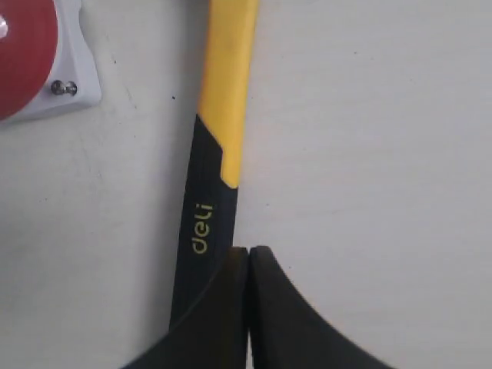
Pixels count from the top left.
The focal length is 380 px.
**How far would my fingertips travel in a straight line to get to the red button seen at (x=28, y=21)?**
The red button seen at (x=28, y=21) is 15.8 centimeters away.

